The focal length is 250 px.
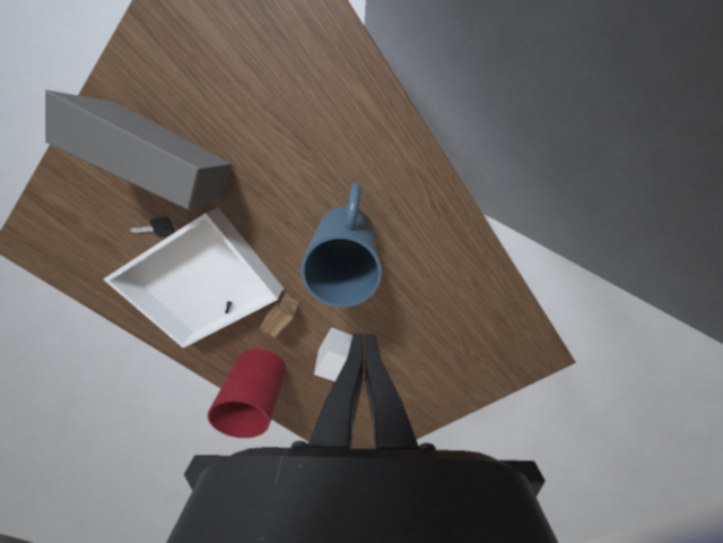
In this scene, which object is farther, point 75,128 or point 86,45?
point 86,45

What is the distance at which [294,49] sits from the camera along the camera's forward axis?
24.8 cm

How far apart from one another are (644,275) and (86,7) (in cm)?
159.5

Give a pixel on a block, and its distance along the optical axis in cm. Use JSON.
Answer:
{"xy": [279, 316], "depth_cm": 34.6}

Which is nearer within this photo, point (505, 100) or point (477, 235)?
point (477, 235)

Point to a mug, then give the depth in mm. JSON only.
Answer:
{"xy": [342, 259], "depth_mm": 345}

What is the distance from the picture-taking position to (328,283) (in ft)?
0.908

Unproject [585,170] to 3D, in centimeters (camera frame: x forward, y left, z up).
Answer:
(36.4, -32.5, 14.7)

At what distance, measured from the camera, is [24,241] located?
0.332 metres

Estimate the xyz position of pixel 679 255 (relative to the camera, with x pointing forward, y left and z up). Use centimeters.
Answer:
(32.0, -40.5, 2.1)

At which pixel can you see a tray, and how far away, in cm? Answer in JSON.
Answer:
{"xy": [197, 279], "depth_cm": 35.8}

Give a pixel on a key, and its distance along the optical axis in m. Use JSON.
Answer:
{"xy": [157, 227], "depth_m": 0.323}

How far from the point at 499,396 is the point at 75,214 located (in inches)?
28.48

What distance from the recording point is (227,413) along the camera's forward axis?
390mm

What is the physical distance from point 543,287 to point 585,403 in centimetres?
106.4

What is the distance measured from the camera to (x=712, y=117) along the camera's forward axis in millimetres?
202

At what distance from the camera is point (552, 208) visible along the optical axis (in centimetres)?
51.8

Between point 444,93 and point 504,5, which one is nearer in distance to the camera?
point 504,5

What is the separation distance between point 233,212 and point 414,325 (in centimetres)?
30.8

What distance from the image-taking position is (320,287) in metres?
0.259

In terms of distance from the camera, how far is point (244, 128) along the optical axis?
0.278 m
